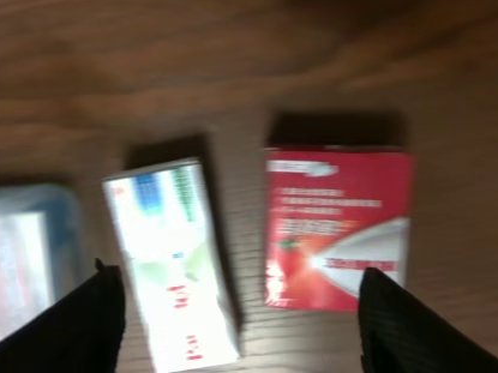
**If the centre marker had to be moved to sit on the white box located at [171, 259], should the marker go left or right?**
left

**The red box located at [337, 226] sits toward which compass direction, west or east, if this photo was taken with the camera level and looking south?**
west

